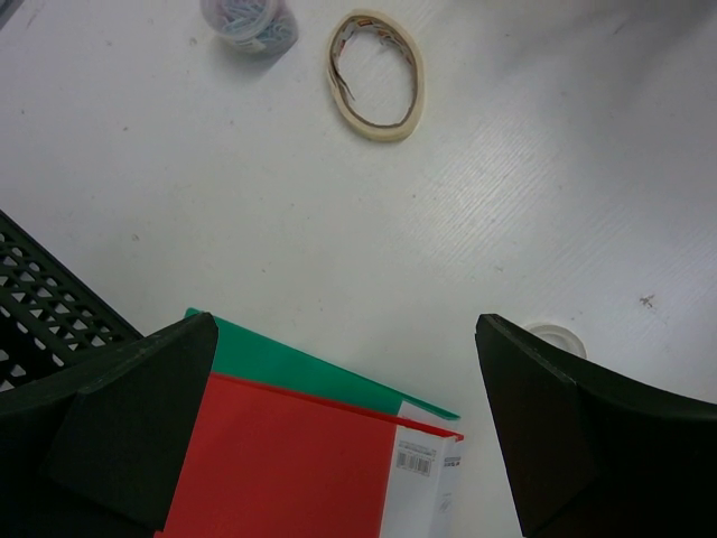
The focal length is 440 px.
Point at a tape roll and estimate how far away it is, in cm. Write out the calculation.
Location: (362, 19)
Endpoints: (328, 76), (422, 76)
Size in the image = 422 − 328 = 94 px
Real size ≈ 7.5 cm
Depth = focal length × real size ÷ size in the image = 440 × 7.5 ÷ 94 = 35.1 cm
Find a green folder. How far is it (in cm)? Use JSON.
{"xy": [248, 355], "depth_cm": 36.8}
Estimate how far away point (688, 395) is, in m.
0.316
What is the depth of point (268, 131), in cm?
36.9
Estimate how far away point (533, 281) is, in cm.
33.4
